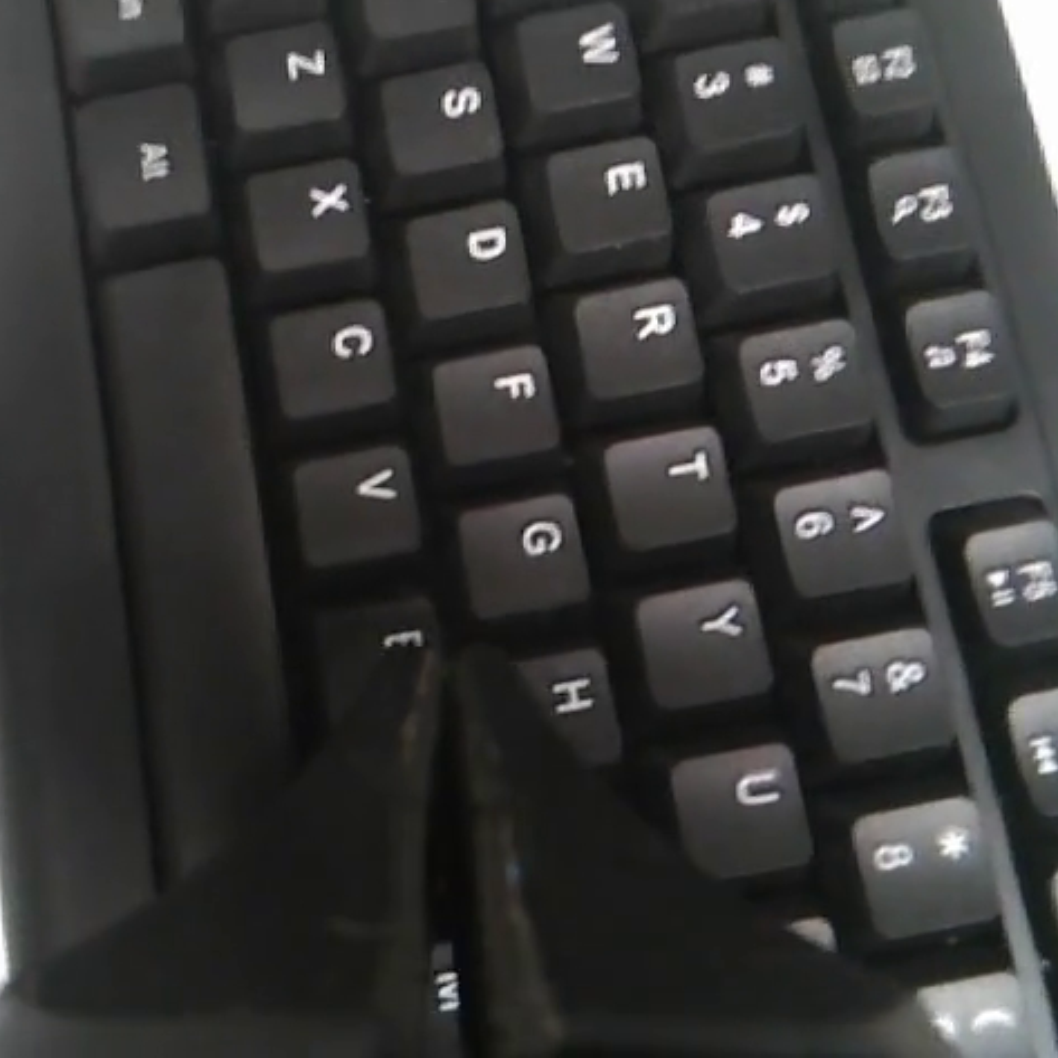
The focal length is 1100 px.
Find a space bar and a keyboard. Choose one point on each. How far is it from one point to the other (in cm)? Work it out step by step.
Space bar: at (193, 533), depth ≈ 13.4 cm
Keyboard: at (620, 332), depth ≈ 13.7 cm
Difference in the image plane ≈ 5.8 cm
Depth difference = 13.7 - 13.4 = 0.3 cm
Straight-line distance = √(difference in the image plane² + depth difference²) = √(5.8² + 0.3²) = 5.8 cm
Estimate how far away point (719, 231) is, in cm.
13.8
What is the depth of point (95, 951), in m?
0.062
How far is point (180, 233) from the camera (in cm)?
14.1
